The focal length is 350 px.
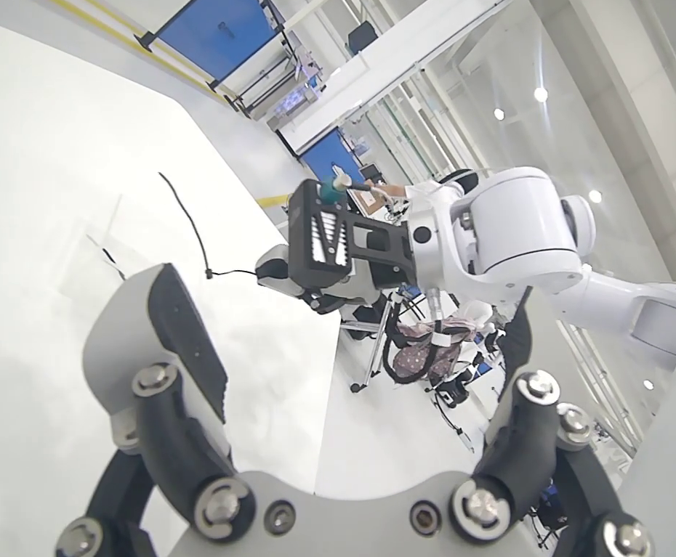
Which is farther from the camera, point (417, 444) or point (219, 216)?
point (417, 444)

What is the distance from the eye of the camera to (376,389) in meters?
2.685

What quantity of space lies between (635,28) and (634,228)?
238.8 cm

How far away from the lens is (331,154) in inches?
198.51

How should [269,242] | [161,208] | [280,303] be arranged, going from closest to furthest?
[161,208], [280,303], [269,242]

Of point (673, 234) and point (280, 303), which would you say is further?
point (673, 234)

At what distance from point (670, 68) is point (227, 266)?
4346 millimetres

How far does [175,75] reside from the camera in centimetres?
328.7

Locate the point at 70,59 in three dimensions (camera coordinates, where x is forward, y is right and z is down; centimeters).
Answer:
(45.6, -36.4, -29.6)

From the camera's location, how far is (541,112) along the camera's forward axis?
13.787 feet

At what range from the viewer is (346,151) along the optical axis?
497.5cm

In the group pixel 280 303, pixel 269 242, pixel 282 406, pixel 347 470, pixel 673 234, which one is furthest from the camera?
pixel 673 234

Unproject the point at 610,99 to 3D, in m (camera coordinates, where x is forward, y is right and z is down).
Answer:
(3.415, 2.899, -1.907)

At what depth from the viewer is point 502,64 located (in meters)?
4.221

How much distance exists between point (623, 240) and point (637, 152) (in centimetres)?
126.6

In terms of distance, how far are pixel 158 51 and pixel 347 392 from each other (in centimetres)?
341.7

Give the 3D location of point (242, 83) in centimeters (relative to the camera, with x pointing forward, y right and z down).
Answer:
(442.9, -123.3, -252.1)

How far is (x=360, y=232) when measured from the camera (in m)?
0.258

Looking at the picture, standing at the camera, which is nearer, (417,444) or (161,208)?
(161,208)

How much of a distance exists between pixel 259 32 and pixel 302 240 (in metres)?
4.569

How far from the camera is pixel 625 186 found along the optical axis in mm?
3939

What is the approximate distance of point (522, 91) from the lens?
4232 mm

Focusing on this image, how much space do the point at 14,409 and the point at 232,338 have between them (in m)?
0.228
